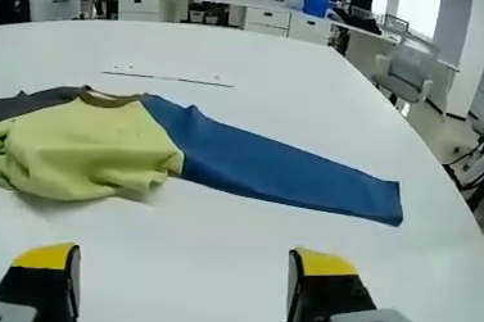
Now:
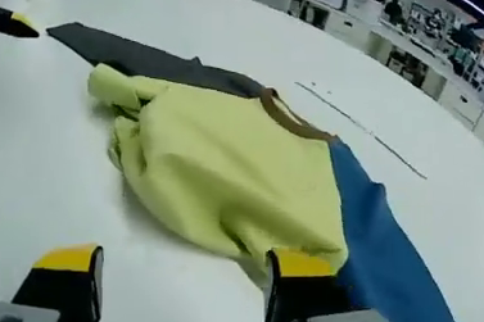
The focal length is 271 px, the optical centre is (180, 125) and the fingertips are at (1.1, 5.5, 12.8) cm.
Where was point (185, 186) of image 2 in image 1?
[59, 168]
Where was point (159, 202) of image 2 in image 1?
[47, 186]
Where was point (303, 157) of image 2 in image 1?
[125, 117]
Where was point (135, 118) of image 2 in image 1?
[2, 152]
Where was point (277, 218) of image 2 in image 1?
[123, 156]
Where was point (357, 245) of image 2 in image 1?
[189, 147]
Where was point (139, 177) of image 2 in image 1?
[28, 179]
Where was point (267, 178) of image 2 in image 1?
[107, 141]
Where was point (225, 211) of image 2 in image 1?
[89, 169]
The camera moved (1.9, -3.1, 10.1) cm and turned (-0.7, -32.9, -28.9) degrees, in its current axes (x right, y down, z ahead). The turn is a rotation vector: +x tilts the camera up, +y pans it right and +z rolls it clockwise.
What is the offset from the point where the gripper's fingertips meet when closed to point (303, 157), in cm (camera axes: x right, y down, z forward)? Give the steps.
Same point in image 1: (125, 117)
Lens distortion: too large to triangulate
Depth by eye ≈ 28.0 cm
Right of the camera ≈ 13.8 cm
Down from the camera ≈ 3.6 cm
Offset = (right, down, depth) − fingertips = (13.8, 3.6, 28.0) − (1.1, 5.5, 12.8) = (12.7, -1.9, 15.2) cm
Between the fingers? no
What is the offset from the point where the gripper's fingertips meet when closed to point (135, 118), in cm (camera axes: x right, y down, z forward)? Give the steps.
Same point in image 1: (2, 152)
Lens distortion: too large to triangulate
Depth by eye ≈ 29.7 cm
Right of the camera = (x − centre x) × depth ÷ focal length = (135 − 180) × 29.7 ÷ 271 = -4.9 cm
Down from the camera = (y − centre y) × depth ÷ focal length = (118 − 125) × 29.7 ÷ 271 = -0.8 cm
Offset = (right, down, depth) − fingertips = (-4.9, -0.8, 29.7) − (1.1, 5.5, 12.8) = (-6.0, -6.3, 16.9) cm
Between the fingers? no
